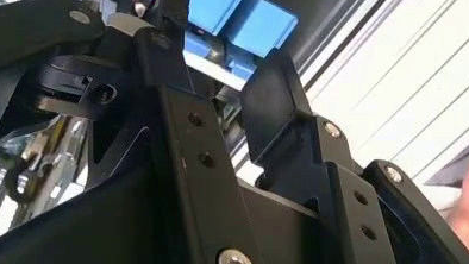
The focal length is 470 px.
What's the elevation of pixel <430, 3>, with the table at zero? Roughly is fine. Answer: 0 centimeters
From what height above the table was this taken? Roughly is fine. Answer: 34 centimeters
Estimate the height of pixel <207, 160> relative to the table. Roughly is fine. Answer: 28 centimeters
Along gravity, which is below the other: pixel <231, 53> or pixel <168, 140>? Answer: pixel <231, 53>
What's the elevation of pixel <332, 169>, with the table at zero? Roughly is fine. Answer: 27 centimeters
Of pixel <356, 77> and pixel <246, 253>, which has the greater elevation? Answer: pixel <246, 253>
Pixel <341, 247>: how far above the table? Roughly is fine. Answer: 29 centimeters
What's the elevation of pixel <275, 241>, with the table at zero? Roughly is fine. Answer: 29 centimeters
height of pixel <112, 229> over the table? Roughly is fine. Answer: 30 centimeters
